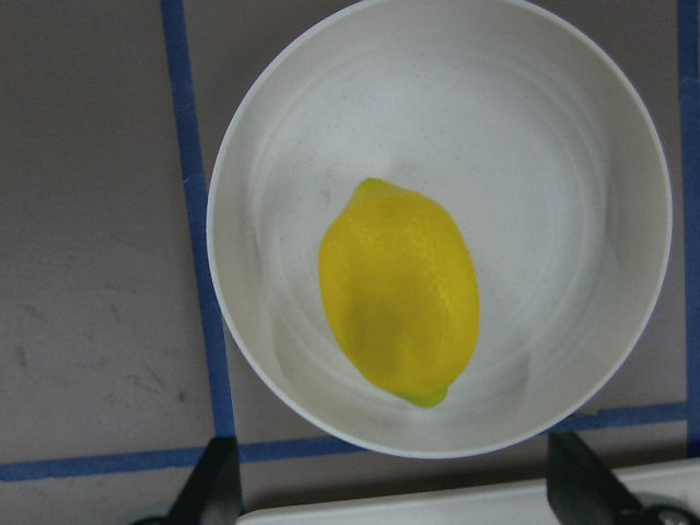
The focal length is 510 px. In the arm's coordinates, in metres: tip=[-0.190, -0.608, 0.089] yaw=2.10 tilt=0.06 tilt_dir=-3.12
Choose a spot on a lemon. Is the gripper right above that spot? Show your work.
Lemon: pixel (397, 276)
Spot straight below the gripper: (379, 400)
Gap right in the picture: about 0.006 m
Gap up in the picture: about 0.051 m
Picture right, in the arm's axes = (cos(yaw), sin(yaw)) = (cos(2.10), sin(2.10)) = (-0.505, 0.863)
Picture up, in the arm's axes = (-sin(yaw), cos(yaw)) = (-0.863, -0.505)
Move = gap right * picture right + gap up * picture up = 0.006 * (-0.505, 0.863) + 0.051 * (-0.863, -0.505) = (-0.047, -0.021) m
Goal = tip + move = (-0.190, -0.608) + (-0.047, -0.021) = (-0.237, -0.629) m
Distance to move = sqrt((-0.047)^2 + (-0.021)^2) = 0.051 m
Lined up (within 0.02 m)? 0.051 >= 0.02, so no
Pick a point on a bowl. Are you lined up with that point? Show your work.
Bowl: pixel (482, 104)
Spot straight below the gripper: (379, 400)
Gap right in the picture: about 0.052 m
Gap up in the picture: about 0.123 m
Picture right, in the arm's axes = (cos(yaw), sin(yaw)) = (cos(2.10), sin(2.10)) = (-0.505, 0.863)
Picture up, in the arm's axes = (-sin(yaw), cos(yaw)) = (-0.863, -0.505)
Move = gap right * picture right + gap up * picture up = 0.052 * (-0.505, 0.863) + 0.123 * (-0.863, -0.505) = (-0.132, -0.017) m
Goal = tip + move = (-0.190, -0.608) + (-0.132, -0.017) = (-0.322, -0.625) m
Distance to move = sqrt((-0.132)^2 + (-0.017)^2) = 0.133 m
Lined up (within 0.02 m)? 0.133 >= 0.02, so no
